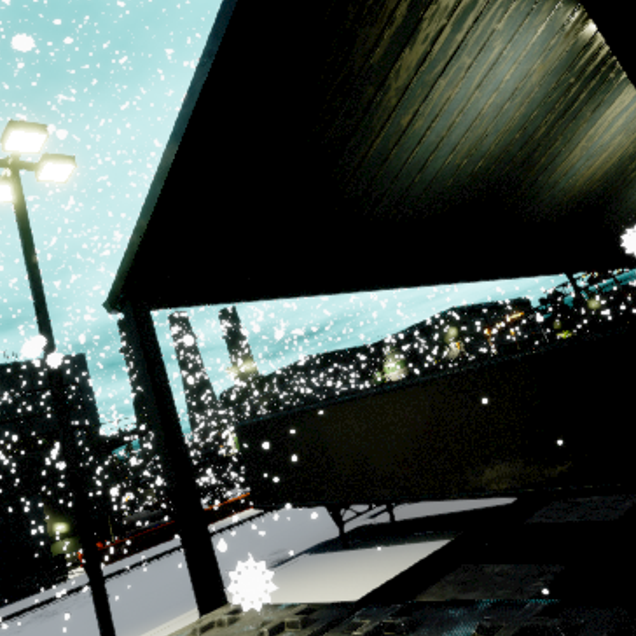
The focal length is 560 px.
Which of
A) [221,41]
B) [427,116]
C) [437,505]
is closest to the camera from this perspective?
[221,41]

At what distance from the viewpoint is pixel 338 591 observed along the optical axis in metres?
12.1

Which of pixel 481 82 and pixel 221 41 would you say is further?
pixel 481 82

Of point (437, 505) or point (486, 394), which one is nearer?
point (486, 394)

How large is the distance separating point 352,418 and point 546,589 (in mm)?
5994

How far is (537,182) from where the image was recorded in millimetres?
11619

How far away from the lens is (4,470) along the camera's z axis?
3653 centimetres

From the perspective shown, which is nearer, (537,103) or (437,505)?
(537,103)

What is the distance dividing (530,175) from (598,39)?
107 inches

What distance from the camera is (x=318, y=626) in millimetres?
4289

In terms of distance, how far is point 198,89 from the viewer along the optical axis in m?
5.34

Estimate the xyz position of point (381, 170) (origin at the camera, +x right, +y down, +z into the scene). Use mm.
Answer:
(870, -2157, 8142)

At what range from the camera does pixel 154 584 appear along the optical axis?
71.9 feet

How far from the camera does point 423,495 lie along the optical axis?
14.1m

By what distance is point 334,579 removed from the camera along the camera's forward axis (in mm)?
13246

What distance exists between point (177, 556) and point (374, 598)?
1988 cm

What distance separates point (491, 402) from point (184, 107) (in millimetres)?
9627

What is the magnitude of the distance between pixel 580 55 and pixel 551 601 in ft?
27.3

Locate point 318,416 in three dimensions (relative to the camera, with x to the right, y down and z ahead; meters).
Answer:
(-0.09, 2.73, 16.20)

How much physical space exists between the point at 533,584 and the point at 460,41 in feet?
31.7

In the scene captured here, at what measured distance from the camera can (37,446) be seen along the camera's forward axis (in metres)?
38.6

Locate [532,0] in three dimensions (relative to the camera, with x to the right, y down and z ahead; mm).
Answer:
(2678, -4075, 7327)

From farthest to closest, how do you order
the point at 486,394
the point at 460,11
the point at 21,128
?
the point at 486,394
the point at 21,128
the point at 460,11
